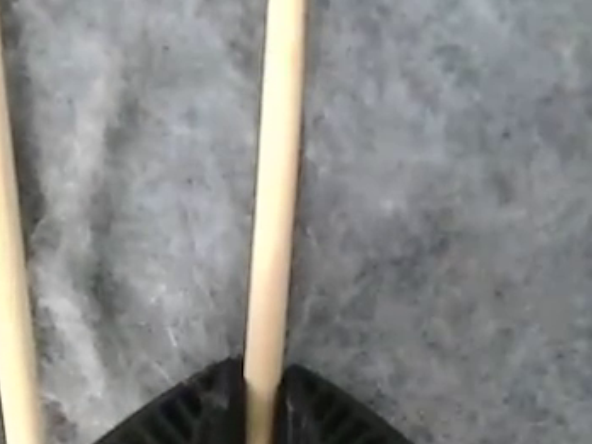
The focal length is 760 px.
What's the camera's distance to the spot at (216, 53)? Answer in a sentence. It's 11.5 cm away.
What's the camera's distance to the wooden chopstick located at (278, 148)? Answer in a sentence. It's 11.4 cm away.
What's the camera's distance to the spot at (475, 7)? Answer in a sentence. It's 11.0 cm away.
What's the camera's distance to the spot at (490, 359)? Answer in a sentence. It's 11.5 cm away.
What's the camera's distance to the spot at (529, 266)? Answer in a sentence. It's 11.3 cm away.
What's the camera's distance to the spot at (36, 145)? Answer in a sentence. It's 12.0 cm away.
